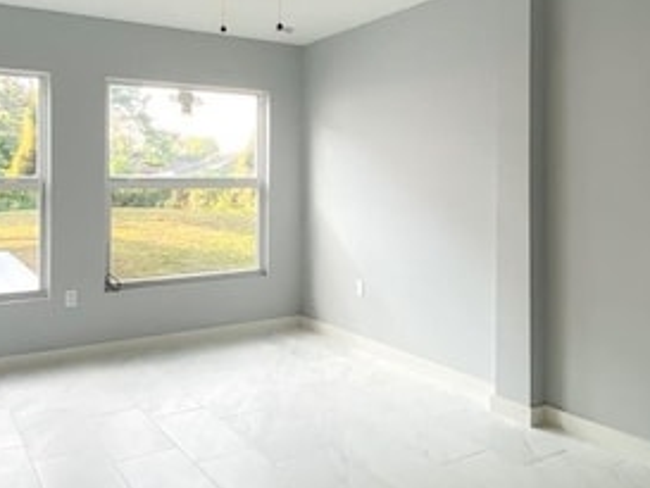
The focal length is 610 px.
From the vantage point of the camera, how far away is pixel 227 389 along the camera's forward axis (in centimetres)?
390

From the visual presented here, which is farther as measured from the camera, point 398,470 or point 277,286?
point 277,286

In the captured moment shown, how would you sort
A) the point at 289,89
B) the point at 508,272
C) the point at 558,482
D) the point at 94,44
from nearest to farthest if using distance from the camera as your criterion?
the point at 558,482 < the point at 508,272 < the point at 94,44 < the point at 289,89

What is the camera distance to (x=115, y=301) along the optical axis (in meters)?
4.63

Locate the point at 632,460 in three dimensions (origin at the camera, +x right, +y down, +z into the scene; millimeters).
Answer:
(1441, 993, 3036)

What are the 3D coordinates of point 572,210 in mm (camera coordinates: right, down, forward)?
(1292, -195, 3232)

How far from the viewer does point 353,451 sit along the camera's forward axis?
122 inches

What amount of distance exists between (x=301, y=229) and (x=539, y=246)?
98.7 inches

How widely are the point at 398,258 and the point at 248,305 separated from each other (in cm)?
150

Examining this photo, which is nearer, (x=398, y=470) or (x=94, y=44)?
(x=398, y=470)

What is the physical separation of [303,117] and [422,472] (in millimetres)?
3306

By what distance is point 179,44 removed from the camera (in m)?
4.66

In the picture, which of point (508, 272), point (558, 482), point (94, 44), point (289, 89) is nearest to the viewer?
point (558, 482)

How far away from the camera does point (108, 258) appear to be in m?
4.58

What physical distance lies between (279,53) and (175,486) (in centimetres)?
362

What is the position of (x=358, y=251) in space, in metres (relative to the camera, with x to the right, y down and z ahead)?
(0.26, 0.02, 4.81)

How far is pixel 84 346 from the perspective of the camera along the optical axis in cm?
453

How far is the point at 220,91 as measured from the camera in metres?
5.01

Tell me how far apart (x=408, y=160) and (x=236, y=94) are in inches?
67.8

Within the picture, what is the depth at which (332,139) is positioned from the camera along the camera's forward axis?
5.01m

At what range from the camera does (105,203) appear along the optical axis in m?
4.52

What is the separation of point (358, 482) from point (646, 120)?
6.92 ft

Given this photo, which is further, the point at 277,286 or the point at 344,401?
the point at 277,286
